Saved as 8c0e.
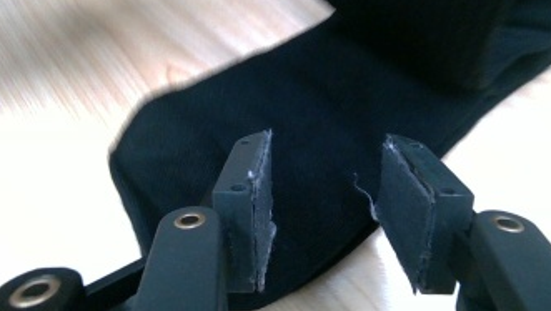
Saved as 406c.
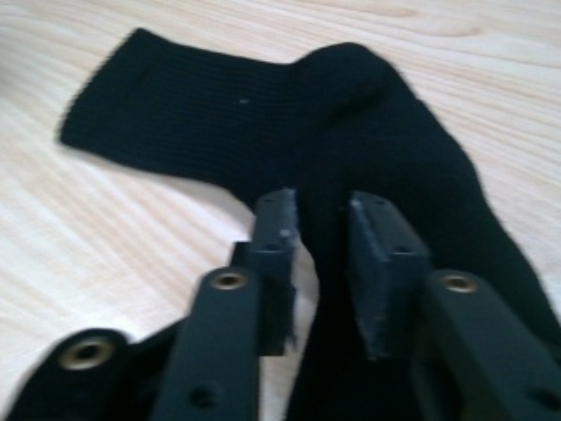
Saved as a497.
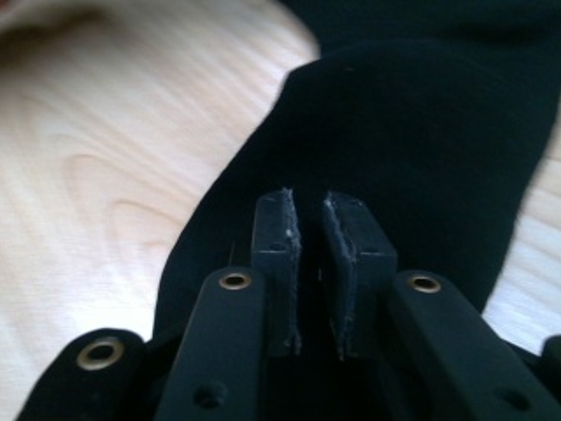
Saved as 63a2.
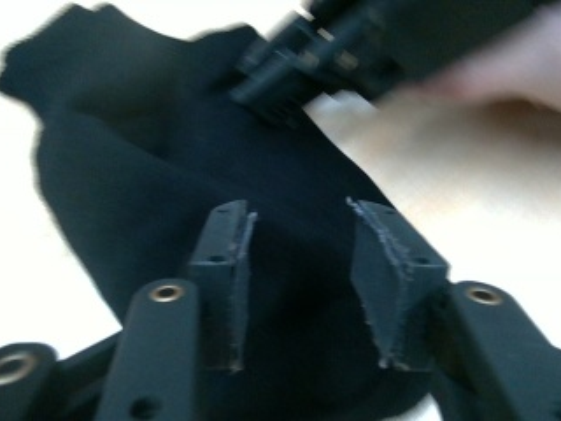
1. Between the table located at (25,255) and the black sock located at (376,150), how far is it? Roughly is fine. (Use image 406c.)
14 cm
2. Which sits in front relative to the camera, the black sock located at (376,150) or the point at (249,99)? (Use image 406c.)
the black sock located at (376,150)
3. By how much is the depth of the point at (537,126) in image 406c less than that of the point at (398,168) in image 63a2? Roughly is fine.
3 cm
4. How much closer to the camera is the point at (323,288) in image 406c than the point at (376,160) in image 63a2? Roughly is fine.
7 cm
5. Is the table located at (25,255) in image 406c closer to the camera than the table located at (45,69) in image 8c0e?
yes
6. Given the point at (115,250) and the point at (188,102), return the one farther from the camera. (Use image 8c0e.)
the point at (188,102)
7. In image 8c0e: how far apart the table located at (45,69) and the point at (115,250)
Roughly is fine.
11 cm
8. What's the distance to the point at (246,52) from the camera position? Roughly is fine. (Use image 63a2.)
20 cm
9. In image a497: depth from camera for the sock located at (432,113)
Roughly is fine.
11 cm
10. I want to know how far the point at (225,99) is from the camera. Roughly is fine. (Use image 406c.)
17 cm
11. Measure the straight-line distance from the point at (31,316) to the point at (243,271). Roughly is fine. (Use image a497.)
8 cm
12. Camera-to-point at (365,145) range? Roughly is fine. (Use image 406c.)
13 cm
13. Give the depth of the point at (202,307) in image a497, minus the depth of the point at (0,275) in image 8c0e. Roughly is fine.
-6 cm
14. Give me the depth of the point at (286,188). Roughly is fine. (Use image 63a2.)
16 cm
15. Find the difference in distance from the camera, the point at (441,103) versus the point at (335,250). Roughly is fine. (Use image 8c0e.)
4 cm
